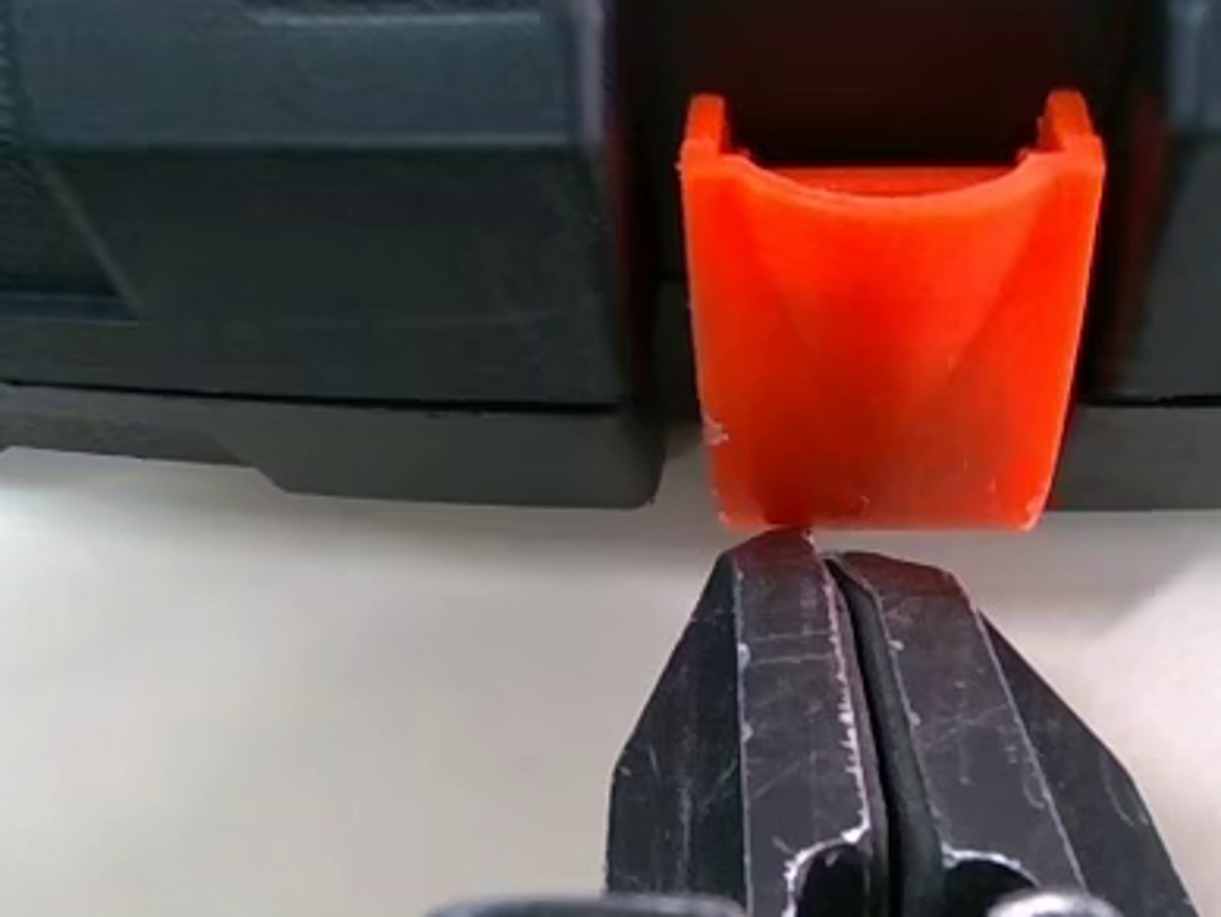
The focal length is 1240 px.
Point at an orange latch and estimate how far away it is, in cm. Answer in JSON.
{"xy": [896, 315], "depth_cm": 8.2}
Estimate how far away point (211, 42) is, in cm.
7.7
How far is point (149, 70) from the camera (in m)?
0.078
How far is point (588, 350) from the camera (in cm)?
9.3
